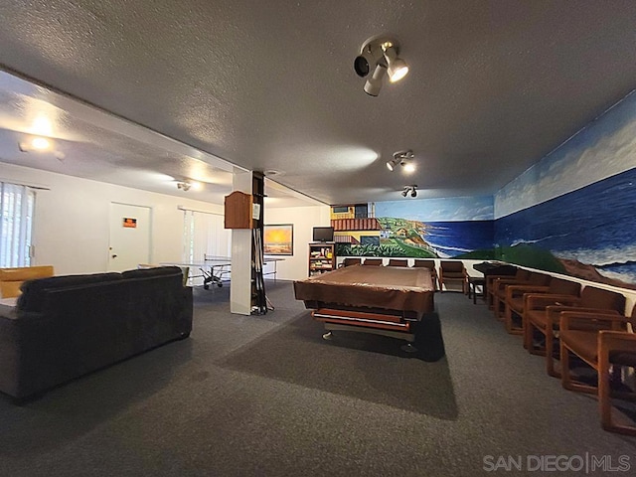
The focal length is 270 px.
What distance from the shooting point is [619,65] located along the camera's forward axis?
76.1 inches

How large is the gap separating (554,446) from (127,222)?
7879 millimetres

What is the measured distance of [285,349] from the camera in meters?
3.24

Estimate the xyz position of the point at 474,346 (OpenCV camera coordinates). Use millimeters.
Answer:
(1931, 1330, 3336)

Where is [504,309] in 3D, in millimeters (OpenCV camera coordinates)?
(3149, 1201, 4570)

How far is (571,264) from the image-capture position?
10.8 ft

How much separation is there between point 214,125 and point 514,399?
3832 mm

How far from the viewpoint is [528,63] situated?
1896 mm

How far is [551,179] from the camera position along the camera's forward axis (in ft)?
12.4

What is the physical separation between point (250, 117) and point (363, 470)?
2999 mm

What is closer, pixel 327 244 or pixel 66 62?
pixel 66 62

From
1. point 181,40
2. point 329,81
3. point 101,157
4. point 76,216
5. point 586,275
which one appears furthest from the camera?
point 76,216

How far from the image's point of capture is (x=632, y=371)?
7.63ft

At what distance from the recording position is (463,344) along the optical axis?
134 inches

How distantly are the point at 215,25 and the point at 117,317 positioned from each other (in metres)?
2.79

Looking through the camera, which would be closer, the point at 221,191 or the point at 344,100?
the point at 344,100

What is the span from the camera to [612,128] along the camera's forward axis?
258 cm

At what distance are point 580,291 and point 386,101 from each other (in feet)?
10.1

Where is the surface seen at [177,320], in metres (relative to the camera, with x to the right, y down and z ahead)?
(-1.79, 1.04, 3.44)

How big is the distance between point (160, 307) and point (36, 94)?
2.32 metres

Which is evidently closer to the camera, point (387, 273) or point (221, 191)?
point (387, 273)

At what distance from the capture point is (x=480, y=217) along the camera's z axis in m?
7.02

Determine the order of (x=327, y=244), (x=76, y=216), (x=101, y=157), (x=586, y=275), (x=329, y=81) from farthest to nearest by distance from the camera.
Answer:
(x=327, y=244), (x=76, y=216), (x=101, y=157), (x=586, y=275), (x=329, y=81)
